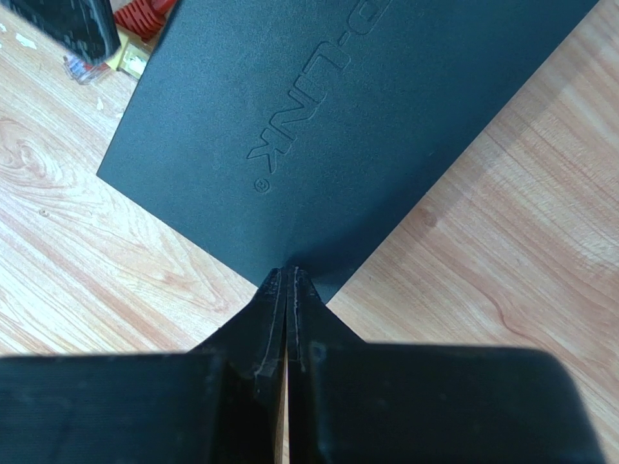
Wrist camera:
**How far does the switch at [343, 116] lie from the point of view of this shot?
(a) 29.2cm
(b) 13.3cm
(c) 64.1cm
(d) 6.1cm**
(b) 13.3cm

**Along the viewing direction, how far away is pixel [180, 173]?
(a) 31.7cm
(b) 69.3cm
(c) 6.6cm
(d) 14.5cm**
(d) 14.5cm

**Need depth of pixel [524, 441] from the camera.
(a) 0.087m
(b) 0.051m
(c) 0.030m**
(c) 0.030m

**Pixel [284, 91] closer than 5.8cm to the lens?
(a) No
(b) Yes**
(a) No

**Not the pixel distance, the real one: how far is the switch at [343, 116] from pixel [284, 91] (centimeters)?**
2.0cm

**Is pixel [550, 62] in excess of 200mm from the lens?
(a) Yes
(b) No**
(b) No

